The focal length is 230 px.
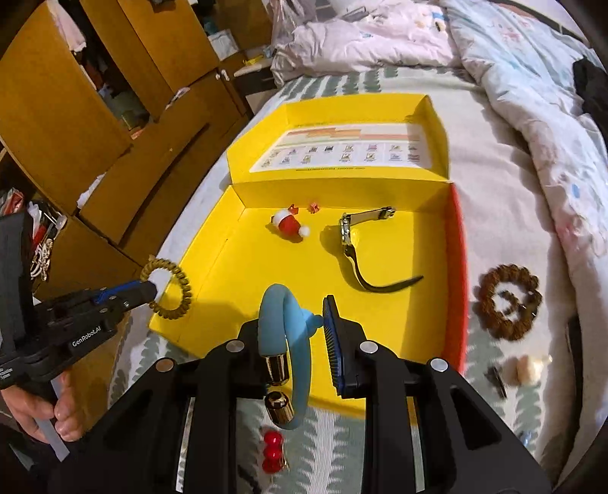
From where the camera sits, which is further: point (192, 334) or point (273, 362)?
point (192, 334)

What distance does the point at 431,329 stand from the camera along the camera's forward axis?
19.0 centimetres

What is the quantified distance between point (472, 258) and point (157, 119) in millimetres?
1129

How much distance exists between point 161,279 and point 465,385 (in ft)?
1.406

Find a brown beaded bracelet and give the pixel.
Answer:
[509,304]

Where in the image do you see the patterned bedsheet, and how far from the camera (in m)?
(330, 429), 0.170 m

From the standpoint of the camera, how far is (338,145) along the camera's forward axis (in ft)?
1.150

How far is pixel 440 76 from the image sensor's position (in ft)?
1.524

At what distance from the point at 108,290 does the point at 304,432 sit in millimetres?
227

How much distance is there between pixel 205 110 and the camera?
3.303ft

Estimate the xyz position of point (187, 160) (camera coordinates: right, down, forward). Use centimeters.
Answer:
(-56.0, -41.6, 101.9)

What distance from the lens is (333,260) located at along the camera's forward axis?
0.274 m

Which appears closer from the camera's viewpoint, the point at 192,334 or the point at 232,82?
the point at 192,334

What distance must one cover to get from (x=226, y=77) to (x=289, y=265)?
1.562 meters

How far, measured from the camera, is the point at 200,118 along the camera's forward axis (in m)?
0.989

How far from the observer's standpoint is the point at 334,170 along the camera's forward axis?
302 mm

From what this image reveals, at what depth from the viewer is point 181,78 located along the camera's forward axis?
962 mm

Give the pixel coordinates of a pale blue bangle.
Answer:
[281, 315]

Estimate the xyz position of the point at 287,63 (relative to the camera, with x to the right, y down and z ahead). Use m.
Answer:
(-0.049, -0.696, 0.712)

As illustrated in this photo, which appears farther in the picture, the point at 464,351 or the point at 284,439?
the point at 284,439
